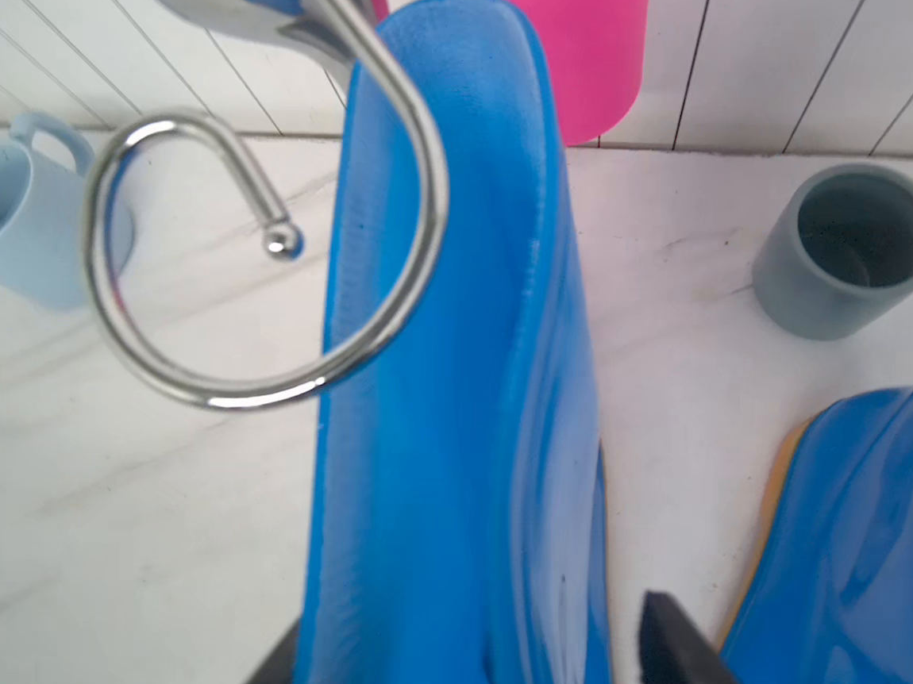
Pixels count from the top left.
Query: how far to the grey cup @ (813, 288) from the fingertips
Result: roughly 27.3 cm
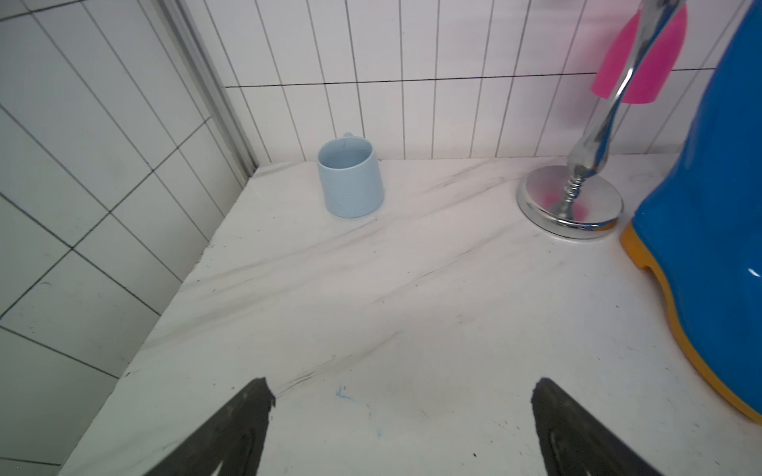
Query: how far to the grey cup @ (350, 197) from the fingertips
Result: roughly 33.6 cm
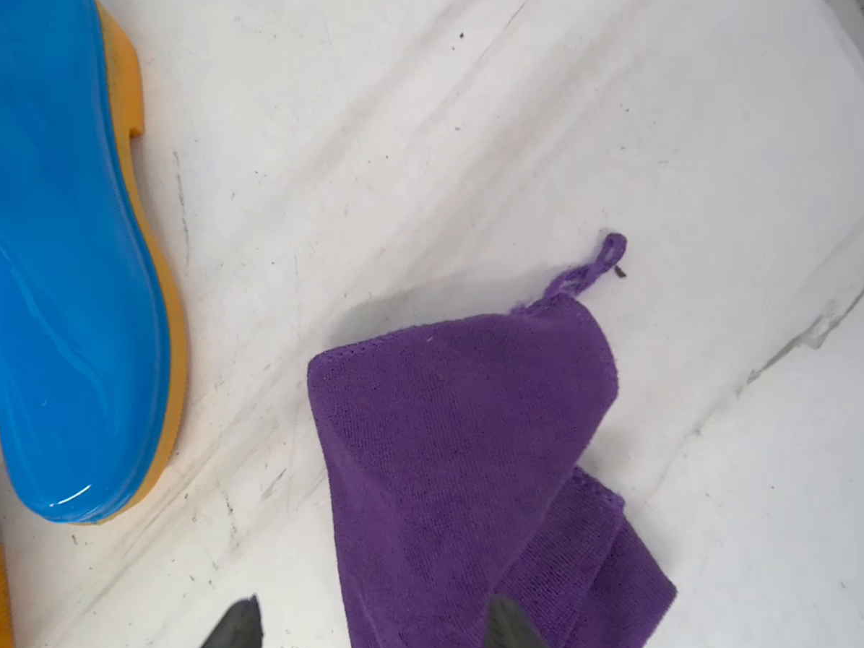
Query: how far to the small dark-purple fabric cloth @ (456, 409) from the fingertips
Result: roughly 8.1 cm
